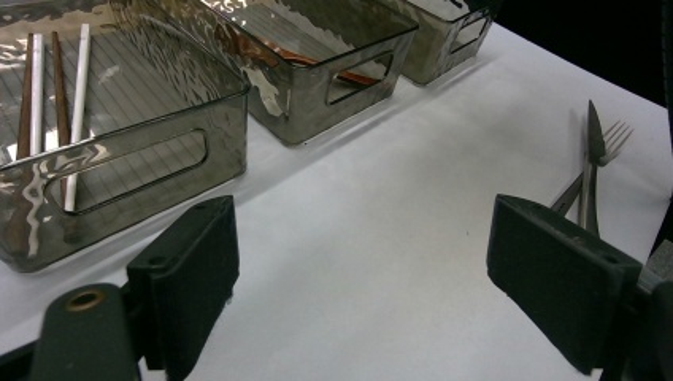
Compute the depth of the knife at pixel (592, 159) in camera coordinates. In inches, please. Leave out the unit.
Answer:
13.8
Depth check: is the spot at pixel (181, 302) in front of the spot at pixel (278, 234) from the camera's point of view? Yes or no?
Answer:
Yes
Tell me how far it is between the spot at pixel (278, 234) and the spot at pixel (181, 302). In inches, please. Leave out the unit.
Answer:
6.7
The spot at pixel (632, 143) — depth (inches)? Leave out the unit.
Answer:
15.7
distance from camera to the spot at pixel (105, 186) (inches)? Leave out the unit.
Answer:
9.1
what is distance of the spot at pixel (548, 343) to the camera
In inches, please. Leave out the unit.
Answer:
8.7
